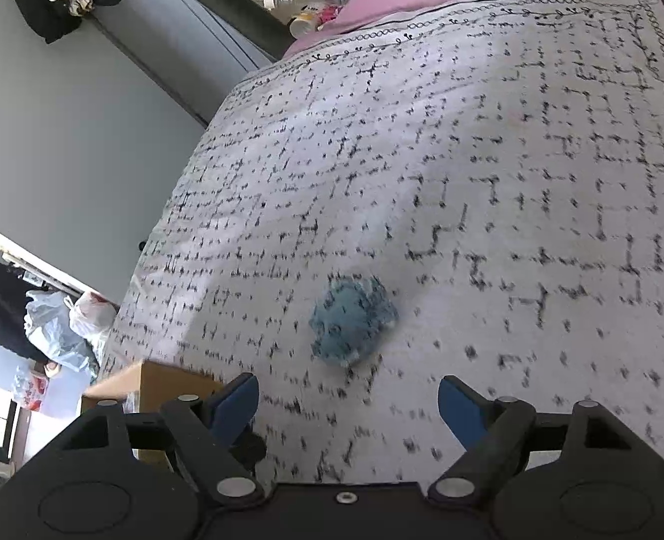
**Question:** So how far away from us is the point at (421, 311) in this picture (meters)? Number only.
**Answer:** 0.238

**Question:** So how far away from us is the point at (59, 201) in this picture (meters)? Number only.
**Answer:** 1.106

**Question:** So how far away from us is the point at (523, 116) in this picture (meters)? Number only.
**Answer:** 0.260

**Question:** So how far away from us is the point at (485, 153) in this picture (meters)? Number only.
**Answer:** 0.265

**Question:** So how far away from us is the point at (639, 132) in this picture (meters)? Number only.
**Answer:** 0.198

**Question:** So how far away from us is the point at (87, 81) in this picture (meters)? Number only.
**Answer:** 1.127

**Question:** Guess how far the point at (563, 151) is from the lens. I need it in meters. Number only.
**Answer:** 0.227

**Question:** Not the pixel distance, the real one: how far is the point at (87, 81) from the point at (523, 116) (meters)? Number only.
**Answer:** 1.579

